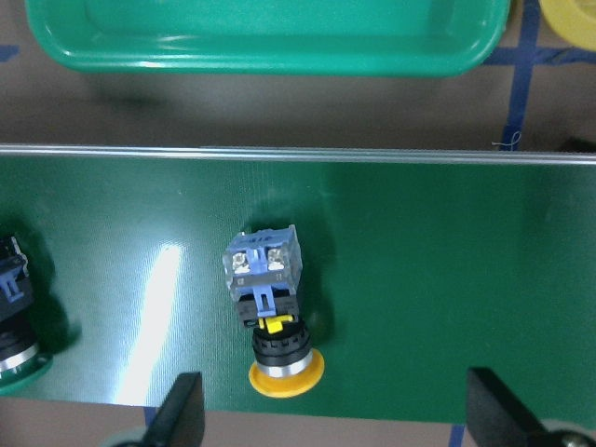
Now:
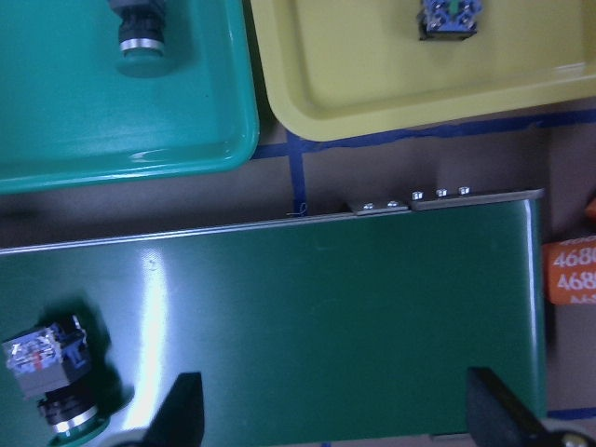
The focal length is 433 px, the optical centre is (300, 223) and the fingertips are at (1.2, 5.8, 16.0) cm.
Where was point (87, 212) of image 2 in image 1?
[236, 110]
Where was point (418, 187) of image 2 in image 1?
out of view
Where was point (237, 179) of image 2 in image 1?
[438, 89]
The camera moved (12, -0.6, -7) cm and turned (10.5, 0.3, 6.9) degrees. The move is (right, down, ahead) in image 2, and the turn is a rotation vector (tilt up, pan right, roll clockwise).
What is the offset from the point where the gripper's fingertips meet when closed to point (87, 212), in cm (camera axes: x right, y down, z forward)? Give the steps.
In image 1: (236, 110)
Lens distortion: small
Corrected for the turn = (236, 110) rotated by (-10.5, -0.3, -6.9) degrees = (227, 200)
Parallax in x = 227 − 87 = 140 px
Pixels from centre = 227 − 300 = -73 px
Depth = (focal length × move right − pixels from centre × move ahead) / parallax = (433 × 12 − (-73) × (-7)) / 140 = (5196 − 511) / 140 = 4685 / 140 = 33.5 cm
Right of the camera = (x − centre x) × depth / focal length = (87 − 300) × 33.5 / 433 = -16.5 cm
Down from the camera = (y − centre y) × depth / focal length = (212 − 223) × 33.5 / 433 = -0.9 cm
Offset = (right, down, depth) − fingertips = (-16.5, -0.9, 33.5) − (1.2, 5.8, 16.0) = (-17.7, -6.7, 17.5) cm
Between the fingers? no
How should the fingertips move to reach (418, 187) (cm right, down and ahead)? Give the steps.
In image 1: out of view, so can't triangulate
Estimated depth ≈ 32.8 cm
Right of the camera = (x − centre x) × depth / focal length = (418 − 300) × 32.8 / 433 = 8.9 cm
Down from the camera = (y − centre y) × depth / focal length = (187 − 223) × 32.8 / 433 = -2.7 cm
Offset = (right, down, depth) − fingertips = (8.9, -2.7, 32.8) − (1.2, 5.8, 16.0) = (7.7, -8.5, 16.8) cm
Between the fingers? no
